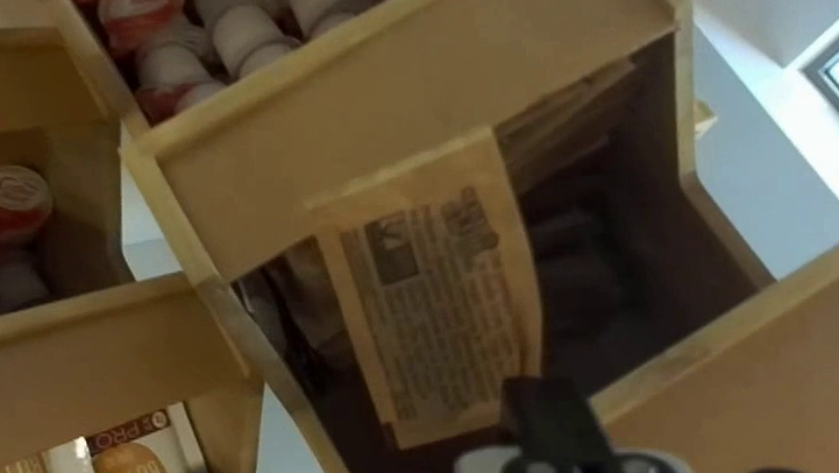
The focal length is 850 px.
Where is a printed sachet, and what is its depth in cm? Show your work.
Pixel: (439, 293)
Opposite edges: (346, 327), (532, 260)
Size in the image = √((532 - 346)² + (327 - 260)²) = 198 px
Physical size ≈ 4.2 cm
Distance from the camera = focal length × physical size / size in the image = 850 × 4.2 / 198 = 18.0 cm
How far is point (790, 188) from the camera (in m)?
2.19
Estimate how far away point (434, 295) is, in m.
0.18
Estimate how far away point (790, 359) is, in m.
0.22
